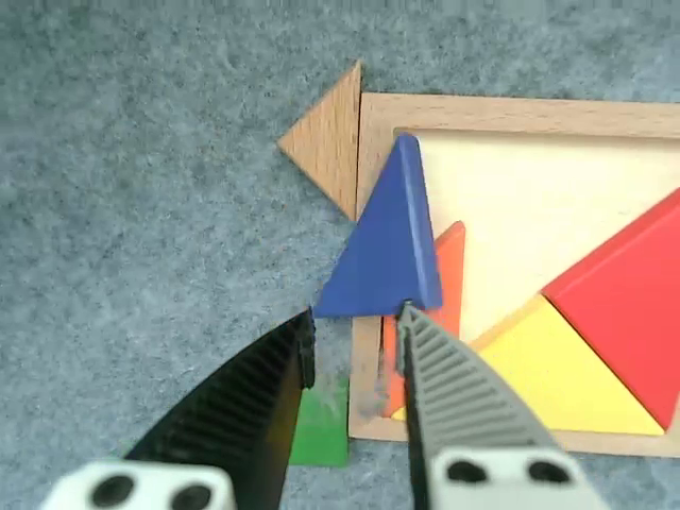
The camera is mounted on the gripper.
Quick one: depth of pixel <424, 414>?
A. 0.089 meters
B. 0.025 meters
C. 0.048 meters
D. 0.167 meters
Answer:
A. 0.089 meters
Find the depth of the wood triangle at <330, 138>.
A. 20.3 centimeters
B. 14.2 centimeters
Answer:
B. 14.2 centimeters
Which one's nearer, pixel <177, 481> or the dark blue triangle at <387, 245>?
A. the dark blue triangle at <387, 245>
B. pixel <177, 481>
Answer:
B. pixel <177, 481>
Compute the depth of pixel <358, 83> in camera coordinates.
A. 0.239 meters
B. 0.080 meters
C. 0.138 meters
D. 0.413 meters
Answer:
C. 0.138 meters
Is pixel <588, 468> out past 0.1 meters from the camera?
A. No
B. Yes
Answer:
B. Yes
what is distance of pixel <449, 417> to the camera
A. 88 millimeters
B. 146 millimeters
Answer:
A. 88 millimeters
